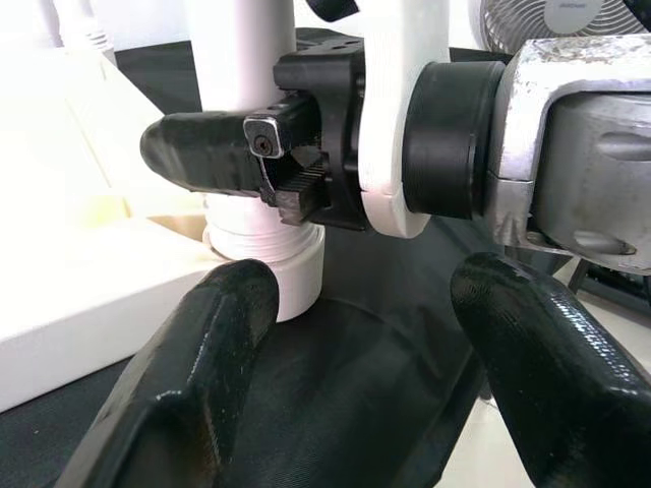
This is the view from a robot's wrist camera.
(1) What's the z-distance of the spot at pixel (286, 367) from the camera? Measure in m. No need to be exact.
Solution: about 0.18 metres
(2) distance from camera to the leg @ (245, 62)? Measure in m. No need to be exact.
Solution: about 0.13 metres
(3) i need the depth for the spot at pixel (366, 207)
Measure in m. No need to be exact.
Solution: about 0.11 metres
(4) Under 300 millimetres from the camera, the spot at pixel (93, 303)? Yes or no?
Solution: yes
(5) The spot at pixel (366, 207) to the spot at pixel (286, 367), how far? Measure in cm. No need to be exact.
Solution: about 10 centimetres
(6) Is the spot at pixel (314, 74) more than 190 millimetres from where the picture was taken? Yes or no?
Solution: no
